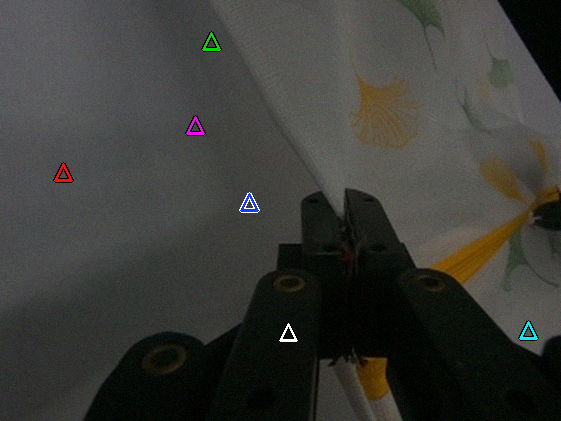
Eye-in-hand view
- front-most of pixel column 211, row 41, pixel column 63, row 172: Pixel column 63, row 172
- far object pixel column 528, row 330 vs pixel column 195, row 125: Pixel column 528, row 330
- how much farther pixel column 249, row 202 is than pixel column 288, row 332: 9 cm
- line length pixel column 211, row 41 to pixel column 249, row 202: 8 cm
